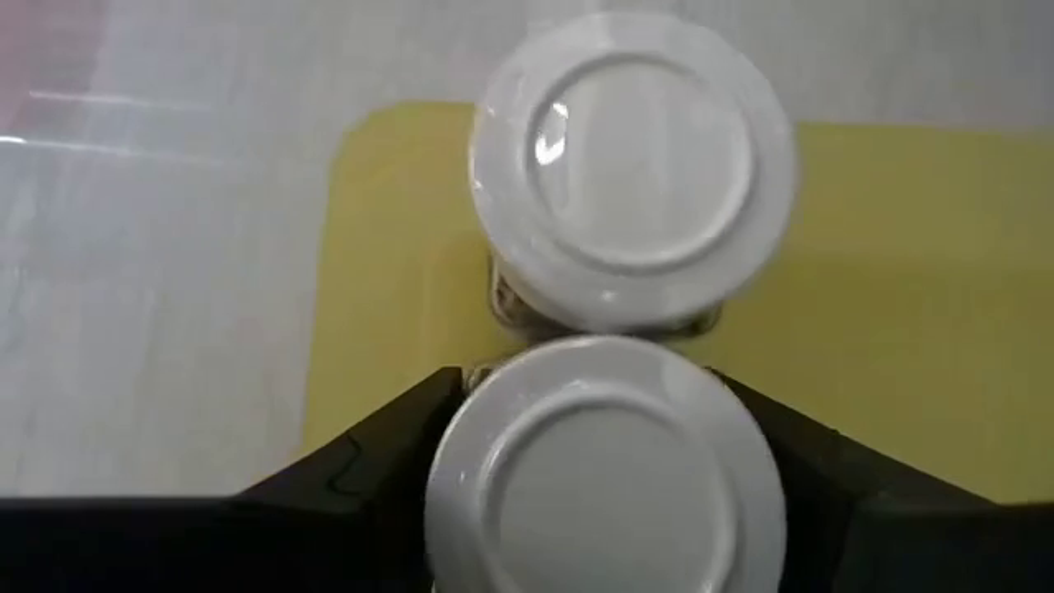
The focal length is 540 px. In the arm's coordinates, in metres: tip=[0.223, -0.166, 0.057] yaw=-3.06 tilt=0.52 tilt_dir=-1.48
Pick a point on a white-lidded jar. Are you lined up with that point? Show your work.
White-lidded jar: at (601, 485)
Going straight down, the gripper lands at: (579, 394)
Offset right in the image ~ -0.001 m
Offset up in the image ~ -0.011 m
Image right, in the arm's axes = (cos(yaw), sin(yaw)) = (cos(-3.06), sin(-3.06)) = (-0.997, -0.082)
Image up, in the arm's axes = (-sin(yaw), cos(yaw)) = (0.082, -0.997)
Move = offset right * image right + offset up * image up = -0.001 * (-0.997, -0.082) + (-0.011) * (0.082, -0.997) = (0.000, 0.011) m
New position = tip + move = (0.223, -0.166) + (0.000, 0.011) = (0.223, -0.155) m
Distance to move = sqrt(0.000**2 + 0.011**2) = 0.011 m
Lined up (within 0.02 m)? 0.011 < 0.02, so yes
